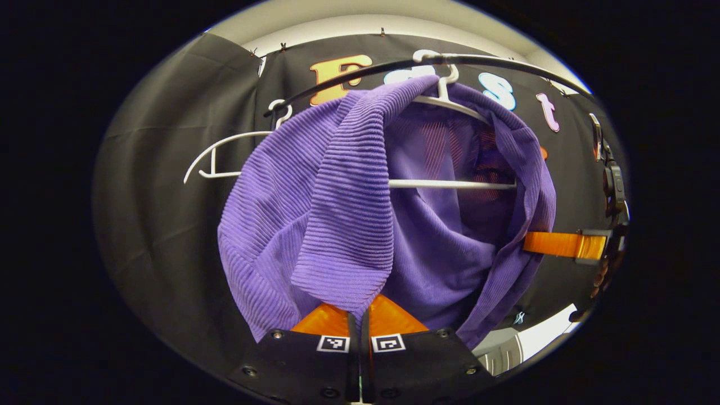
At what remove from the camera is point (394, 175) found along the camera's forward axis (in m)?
0.158

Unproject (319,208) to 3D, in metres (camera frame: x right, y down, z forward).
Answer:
(-0.024, 0.002, 0.111)

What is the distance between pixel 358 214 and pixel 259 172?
0.086 metres

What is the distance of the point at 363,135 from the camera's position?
0.318 ft

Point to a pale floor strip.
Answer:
(540,338)

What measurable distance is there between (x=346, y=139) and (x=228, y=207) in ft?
0.352

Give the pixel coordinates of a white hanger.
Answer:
(449, 183)

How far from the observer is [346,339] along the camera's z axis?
0.064 metres

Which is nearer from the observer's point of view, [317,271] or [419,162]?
[317,271]

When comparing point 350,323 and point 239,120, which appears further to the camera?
point 239,120

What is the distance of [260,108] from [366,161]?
3.031 feet

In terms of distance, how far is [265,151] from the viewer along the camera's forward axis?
0.123 meters

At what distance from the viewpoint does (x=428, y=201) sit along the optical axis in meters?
0.172

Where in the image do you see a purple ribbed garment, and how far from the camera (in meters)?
(337, 208), 0.108 meters

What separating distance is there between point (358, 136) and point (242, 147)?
0.777 meters

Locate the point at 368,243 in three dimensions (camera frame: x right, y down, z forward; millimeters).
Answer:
(6, 27, 109)

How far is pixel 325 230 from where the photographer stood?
11.1 cm

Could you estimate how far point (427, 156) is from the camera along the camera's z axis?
0.552 feet

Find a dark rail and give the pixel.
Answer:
(505, 62)

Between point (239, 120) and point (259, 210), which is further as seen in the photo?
point (239, 120)

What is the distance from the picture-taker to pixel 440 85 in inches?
5.13
